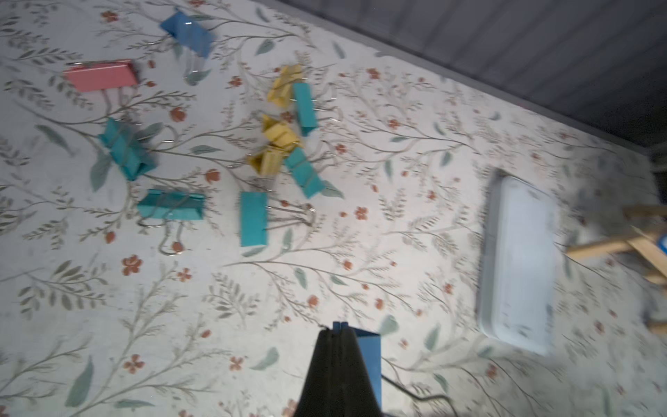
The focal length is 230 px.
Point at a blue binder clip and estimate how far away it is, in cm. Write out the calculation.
Position in the image: (304, 174)
Edges: (291, 153), (316, 193)
Size in pixels = √((316 - 291)² + (193 - 153)²) = 47 px
True size ≈ 5.1 cm
Depth = focal length · true size / size in pixels = 230 · 5.1 / 47 = 25.0 cm
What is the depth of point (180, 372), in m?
0.208
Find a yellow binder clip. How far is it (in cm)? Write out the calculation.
Position in the image: (279, 96)
Edges: (276, 104), (296, 64)
Size in pixels = √((296 - 276)² + (104 - 64)²) = 45 px
True size ≈ 5.1 cm
Depth = focal length · true size / size in pixels = 230 · 5.1 / 45 = 26.1 cm
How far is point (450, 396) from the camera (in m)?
0.267
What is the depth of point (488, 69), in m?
0.397
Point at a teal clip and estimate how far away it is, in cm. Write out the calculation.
Position in the image: (306, 117)
Edges: (299, 82), (310, 131)
Size in pixels = √((310 - 299)² + (131 - 82)²) = 50 px
True size ≈ 5.5 cm
Depth = focal length · true size / size in pixels = 230 · 5.5 / 50 = 25.3 cm
